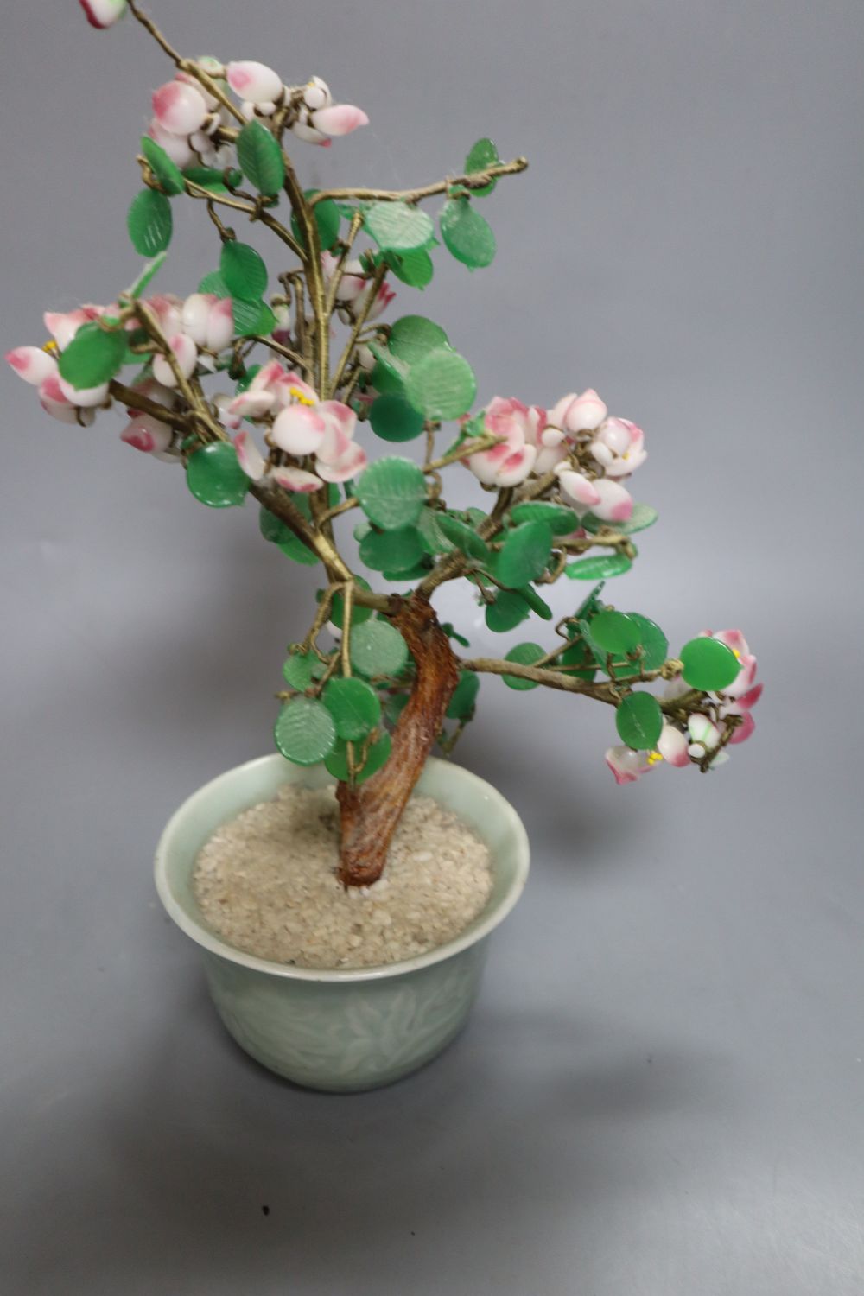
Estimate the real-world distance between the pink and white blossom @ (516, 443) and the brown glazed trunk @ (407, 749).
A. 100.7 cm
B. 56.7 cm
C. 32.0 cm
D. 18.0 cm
D. 18.0 cm
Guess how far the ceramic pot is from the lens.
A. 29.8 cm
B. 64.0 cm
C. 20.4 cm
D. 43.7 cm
B. 64.0 cm
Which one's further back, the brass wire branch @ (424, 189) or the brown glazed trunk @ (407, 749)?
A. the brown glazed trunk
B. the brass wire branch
A. the brown glazed trunk
